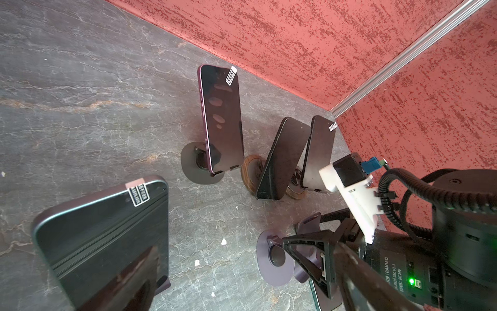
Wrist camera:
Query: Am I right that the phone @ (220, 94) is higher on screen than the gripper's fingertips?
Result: Yes.
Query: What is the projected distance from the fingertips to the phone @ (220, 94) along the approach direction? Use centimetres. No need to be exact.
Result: The phone @ (220, 94) lies ahead of the gripper tips, along the gripper axis, by 21cm.
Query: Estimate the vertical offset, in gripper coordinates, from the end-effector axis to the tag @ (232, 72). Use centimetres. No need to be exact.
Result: The TCP, moving up or down in the gripper's own frame to center on the tag @ (232, 72), needs to go 7cm up.
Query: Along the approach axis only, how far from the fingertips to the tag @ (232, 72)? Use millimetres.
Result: The forward offset of the tag @ (232, 72) from the gripper's fingertips along the gripper's axis is 234mm.
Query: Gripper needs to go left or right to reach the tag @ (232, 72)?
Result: Relative to the gripper, the tag @ (232, 72) is on the left.
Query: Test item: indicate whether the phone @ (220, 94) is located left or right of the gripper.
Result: Relative to the end effector, the phone @ (220, 94) falls on the left.
